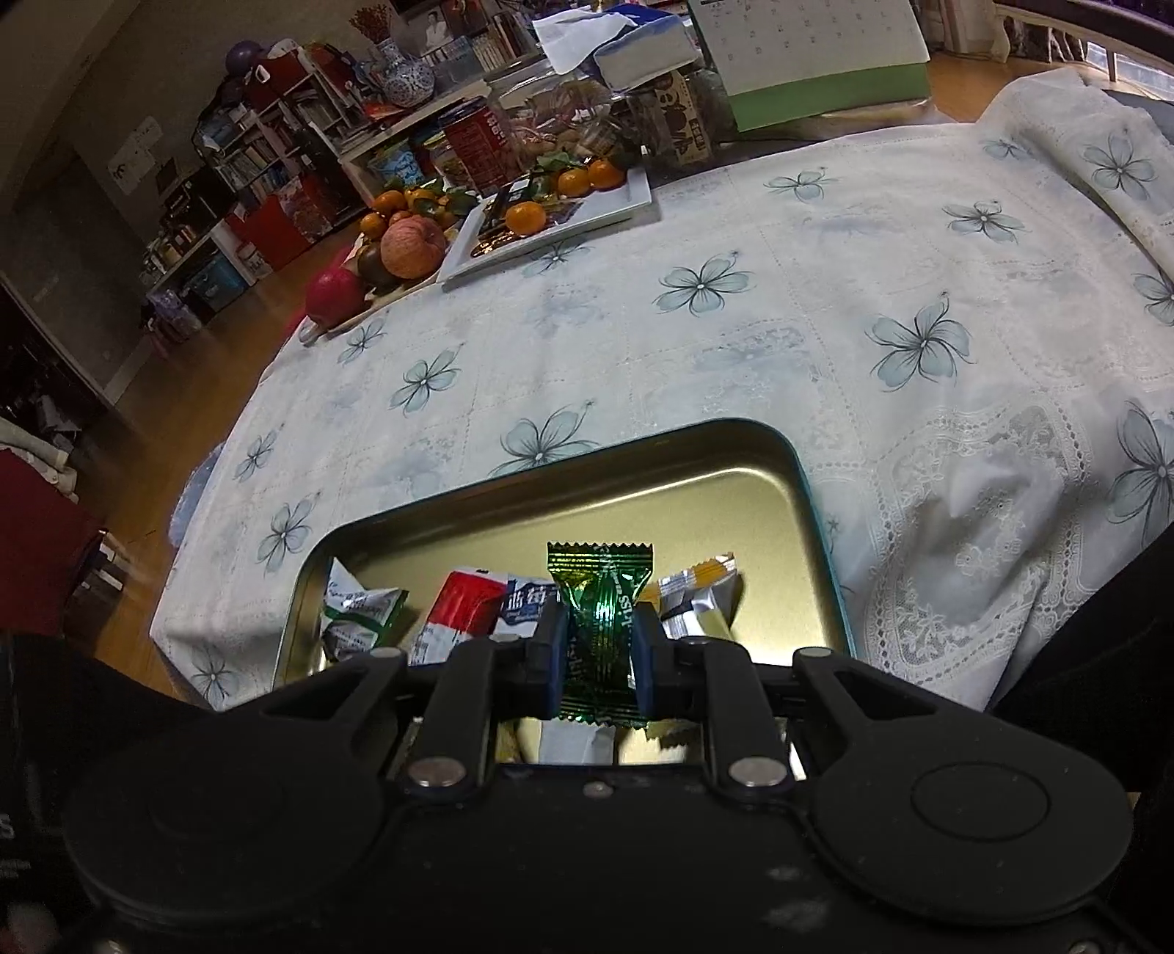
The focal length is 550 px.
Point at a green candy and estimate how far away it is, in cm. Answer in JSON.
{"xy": [599, 630], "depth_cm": 14.3}
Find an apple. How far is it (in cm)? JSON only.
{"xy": [412, 245], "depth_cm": 57.3}
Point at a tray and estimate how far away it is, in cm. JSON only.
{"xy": [742, 458], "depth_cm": 27.8}
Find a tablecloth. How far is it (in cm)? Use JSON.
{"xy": [734, 330], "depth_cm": 35.4}
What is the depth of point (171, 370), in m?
2.673
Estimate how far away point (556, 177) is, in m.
0.606
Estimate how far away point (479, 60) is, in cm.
207.8
